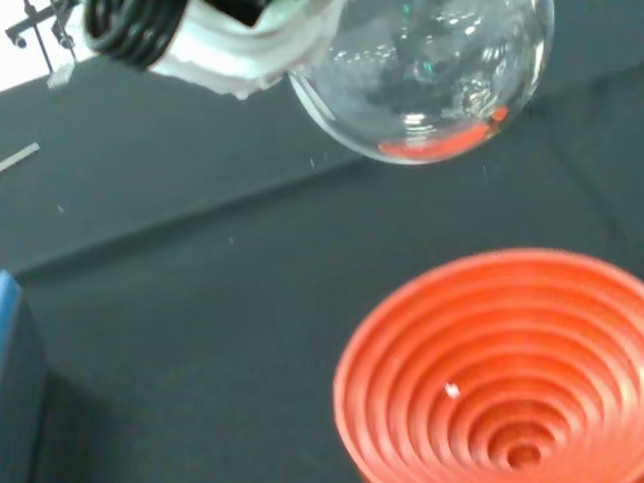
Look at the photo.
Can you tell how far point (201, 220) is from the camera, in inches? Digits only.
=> 17.3
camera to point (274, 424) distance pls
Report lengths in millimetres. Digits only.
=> 302
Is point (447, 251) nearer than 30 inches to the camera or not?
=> Yes
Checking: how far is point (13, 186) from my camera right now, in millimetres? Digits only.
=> 562
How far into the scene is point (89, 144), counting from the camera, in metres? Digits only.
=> 0.576
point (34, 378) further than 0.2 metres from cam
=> Yes
